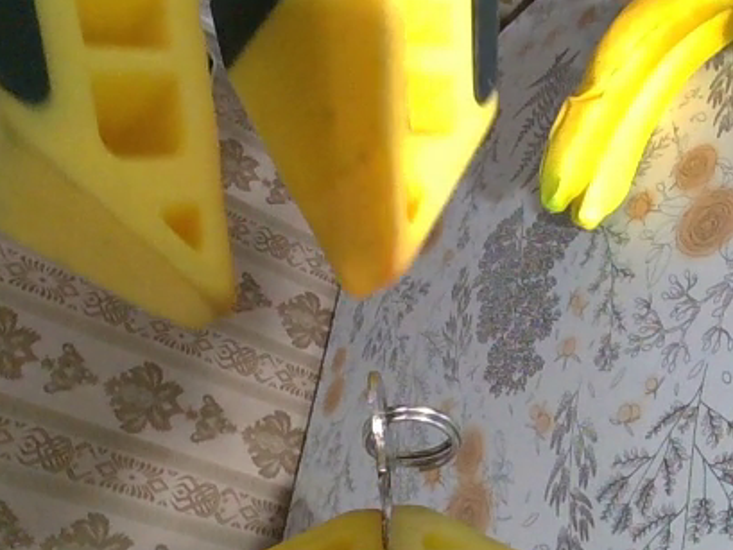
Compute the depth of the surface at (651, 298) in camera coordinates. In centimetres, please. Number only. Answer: 37.1
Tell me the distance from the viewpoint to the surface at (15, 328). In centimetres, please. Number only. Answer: 60.6
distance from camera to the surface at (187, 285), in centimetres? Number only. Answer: 9.1
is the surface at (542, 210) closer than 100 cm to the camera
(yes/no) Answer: Yes.
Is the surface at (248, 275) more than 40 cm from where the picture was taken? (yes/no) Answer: Yes.
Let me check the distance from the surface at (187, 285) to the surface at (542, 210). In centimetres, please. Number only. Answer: 43.7
